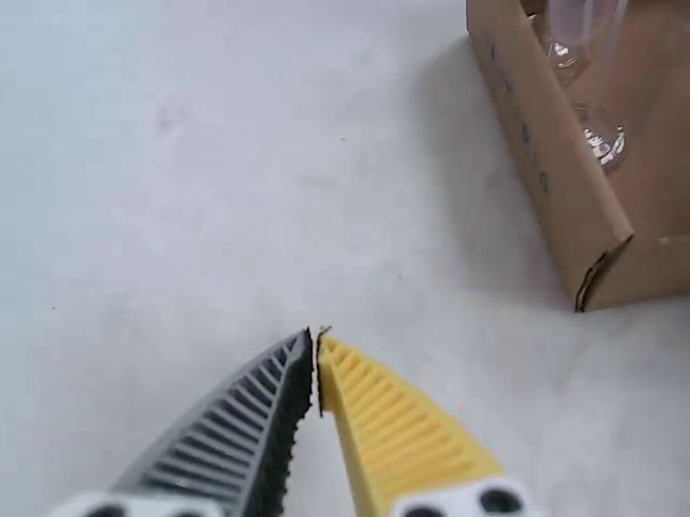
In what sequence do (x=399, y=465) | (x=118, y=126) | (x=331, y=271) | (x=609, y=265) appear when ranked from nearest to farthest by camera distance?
(x=399, y=465) < (x=609, y=265) < (x=331, y=271) < (x=118, y=126)

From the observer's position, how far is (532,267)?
0.578 ft

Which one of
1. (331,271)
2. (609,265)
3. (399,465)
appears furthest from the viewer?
(331,271)

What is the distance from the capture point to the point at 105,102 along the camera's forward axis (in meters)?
0.281

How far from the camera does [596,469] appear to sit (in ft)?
0.478

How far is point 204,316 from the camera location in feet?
0.653

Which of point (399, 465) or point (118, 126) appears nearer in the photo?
point (399, 465)

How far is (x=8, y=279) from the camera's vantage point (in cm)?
23.8

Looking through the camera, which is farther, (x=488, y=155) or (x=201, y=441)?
(x=488, y=155)

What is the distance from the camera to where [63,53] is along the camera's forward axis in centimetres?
31.4

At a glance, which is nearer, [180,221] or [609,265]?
[609,265]

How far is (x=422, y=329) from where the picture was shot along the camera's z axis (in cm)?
17.6

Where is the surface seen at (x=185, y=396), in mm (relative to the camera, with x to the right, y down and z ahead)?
(-61, 52, 185)

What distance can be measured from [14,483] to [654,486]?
224 millimetres

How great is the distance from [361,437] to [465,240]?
0.109 meters

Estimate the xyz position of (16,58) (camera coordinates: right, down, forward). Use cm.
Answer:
(-22.1, -13.5, 32.5)

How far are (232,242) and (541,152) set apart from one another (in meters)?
0.128

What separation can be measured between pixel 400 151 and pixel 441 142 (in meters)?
0.018

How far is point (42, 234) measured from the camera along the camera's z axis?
0.803 ft

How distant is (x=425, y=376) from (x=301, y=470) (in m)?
0.052

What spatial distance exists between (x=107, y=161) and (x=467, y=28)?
19.5 centimetres

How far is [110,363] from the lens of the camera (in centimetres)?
20.0

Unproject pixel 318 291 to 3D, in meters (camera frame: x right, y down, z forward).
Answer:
(-0.011, 0.012, 0.192)
